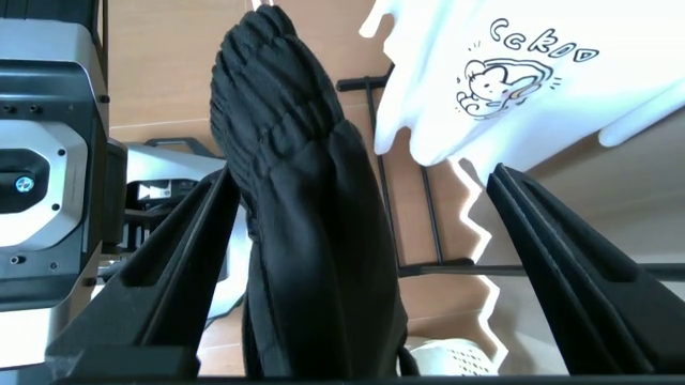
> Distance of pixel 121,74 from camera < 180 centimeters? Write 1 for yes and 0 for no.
1
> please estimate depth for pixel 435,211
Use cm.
129 centimeters
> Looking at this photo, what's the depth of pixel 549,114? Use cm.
67 centimeters
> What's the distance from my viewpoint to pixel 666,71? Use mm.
486 millimeters
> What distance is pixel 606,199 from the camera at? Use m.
0.75 meters
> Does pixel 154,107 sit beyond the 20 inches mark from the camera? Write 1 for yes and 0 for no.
1
